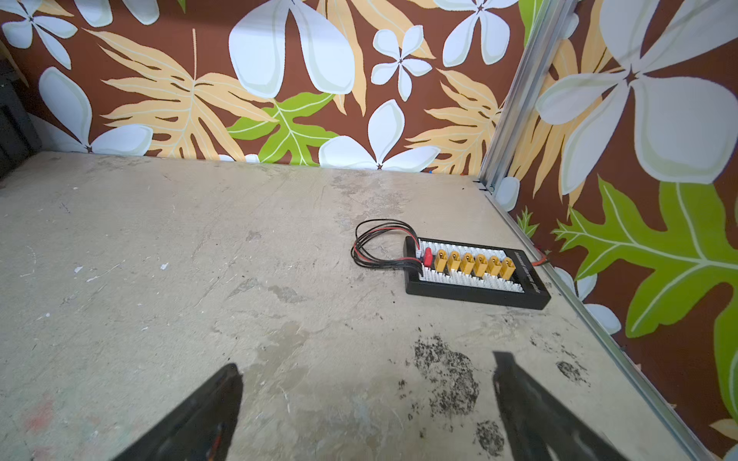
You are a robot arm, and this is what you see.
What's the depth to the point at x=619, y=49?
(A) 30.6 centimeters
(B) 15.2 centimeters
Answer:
A
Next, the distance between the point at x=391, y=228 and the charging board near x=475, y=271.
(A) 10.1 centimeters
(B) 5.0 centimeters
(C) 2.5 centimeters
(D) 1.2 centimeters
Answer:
A
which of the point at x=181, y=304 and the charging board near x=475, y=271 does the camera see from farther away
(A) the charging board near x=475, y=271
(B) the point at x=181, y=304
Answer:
A
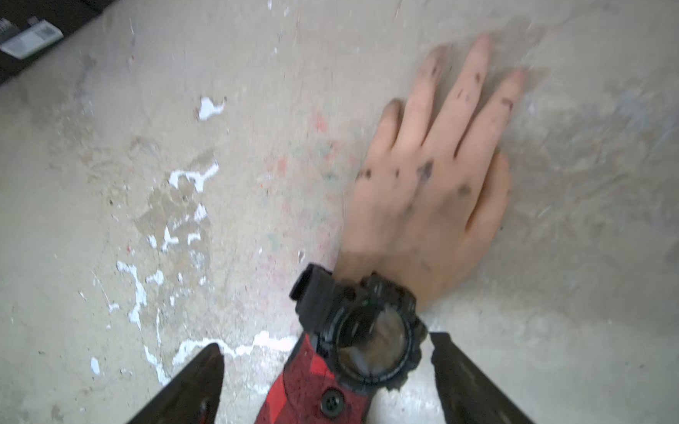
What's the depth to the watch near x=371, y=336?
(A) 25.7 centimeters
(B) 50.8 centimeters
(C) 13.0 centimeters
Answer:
C
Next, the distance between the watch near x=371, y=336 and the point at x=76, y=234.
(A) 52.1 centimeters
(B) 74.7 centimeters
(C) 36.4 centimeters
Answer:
C
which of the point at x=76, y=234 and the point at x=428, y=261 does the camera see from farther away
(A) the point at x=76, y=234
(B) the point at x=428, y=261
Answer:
A
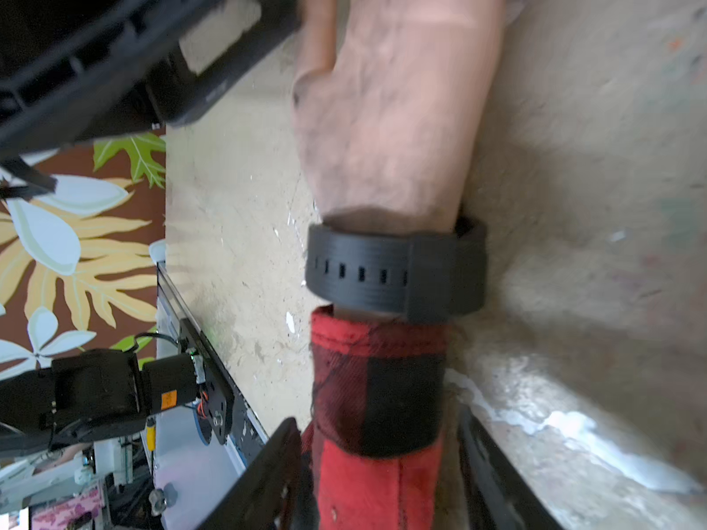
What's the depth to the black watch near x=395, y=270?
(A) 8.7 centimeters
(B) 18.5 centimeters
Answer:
A
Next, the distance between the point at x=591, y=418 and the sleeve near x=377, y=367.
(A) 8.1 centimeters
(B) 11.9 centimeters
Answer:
A
